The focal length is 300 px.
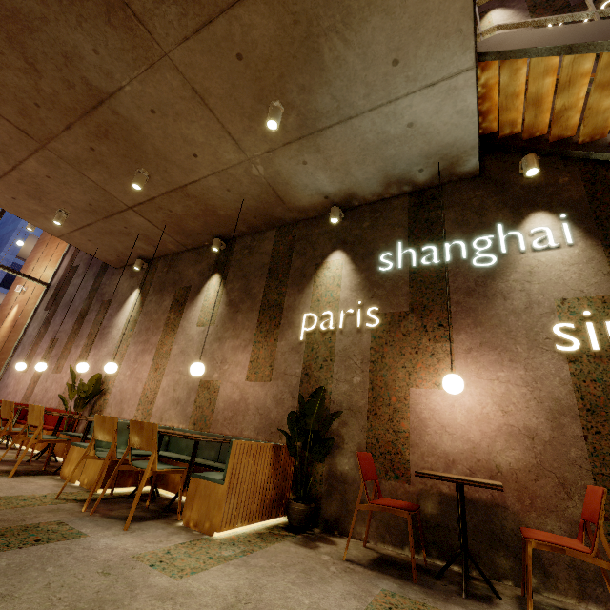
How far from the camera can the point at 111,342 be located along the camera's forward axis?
7.17 metres

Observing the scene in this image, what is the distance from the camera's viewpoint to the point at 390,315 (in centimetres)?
410

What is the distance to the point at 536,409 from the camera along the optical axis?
2.97 meters

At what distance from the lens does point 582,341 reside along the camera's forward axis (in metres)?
3.01

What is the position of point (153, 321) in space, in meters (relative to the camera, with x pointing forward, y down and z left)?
(6.68, 0.37, 3.31)

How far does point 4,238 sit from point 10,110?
1391 inches

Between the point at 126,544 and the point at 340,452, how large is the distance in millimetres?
2246

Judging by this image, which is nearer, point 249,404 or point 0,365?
point 249,404

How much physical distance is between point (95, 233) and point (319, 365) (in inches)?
248

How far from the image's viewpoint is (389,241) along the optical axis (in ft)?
15.1

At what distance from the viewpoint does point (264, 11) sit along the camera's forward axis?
9.70 ft

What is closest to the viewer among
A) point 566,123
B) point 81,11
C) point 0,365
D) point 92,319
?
point 81,11

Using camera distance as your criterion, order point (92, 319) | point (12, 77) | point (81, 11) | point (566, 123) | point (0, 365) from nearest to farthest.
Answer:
point (81, 11) → point (566, 123) → point (12, 77) → point (92, 319) → point (0, 365)

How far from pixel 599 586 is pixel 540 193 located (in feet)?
12.8

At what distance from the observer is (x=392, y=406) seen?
361 centimetres

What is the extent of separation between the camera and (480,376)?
330 cm

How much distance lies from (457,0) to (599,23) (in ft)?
4.40

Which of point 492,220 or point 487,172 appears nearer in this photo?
point 492,220

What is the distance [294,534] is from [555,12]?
8.33 m

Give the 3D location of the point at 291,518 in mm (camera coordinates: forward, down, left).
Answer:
(3227, 2264, 146)

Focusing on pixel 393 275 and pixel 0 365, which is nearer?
pixel 393 275

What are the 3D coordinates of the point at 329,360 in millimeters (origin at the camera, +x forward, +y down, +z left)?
(4250, 777, -339)

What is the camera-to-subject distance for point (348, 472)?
3541 mm
